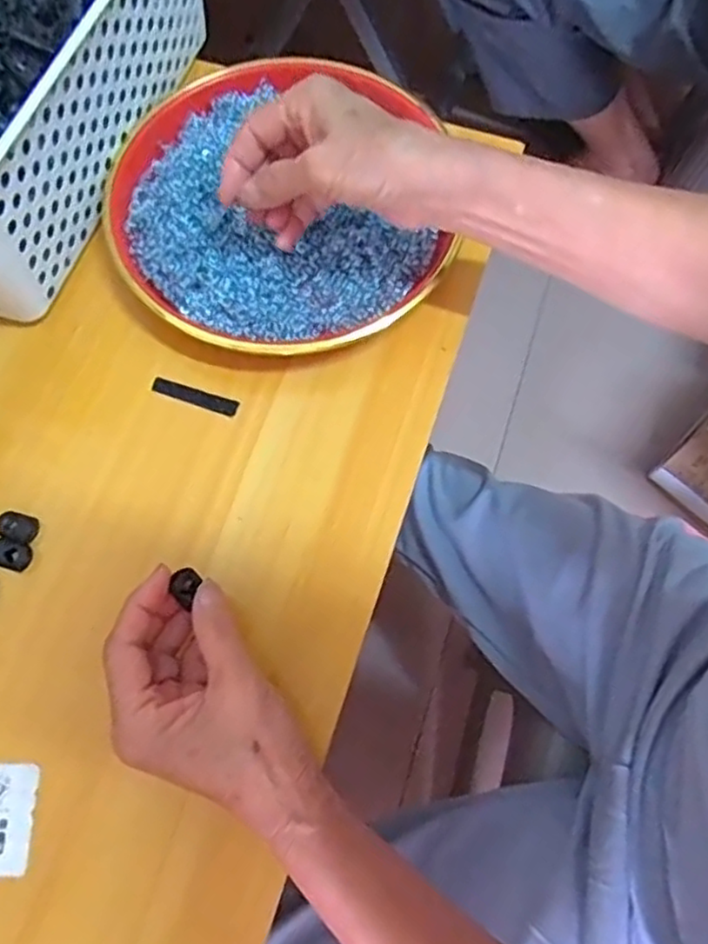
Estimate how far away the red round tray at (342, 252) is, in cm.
42.7
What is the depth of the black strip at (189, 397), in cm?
40.5
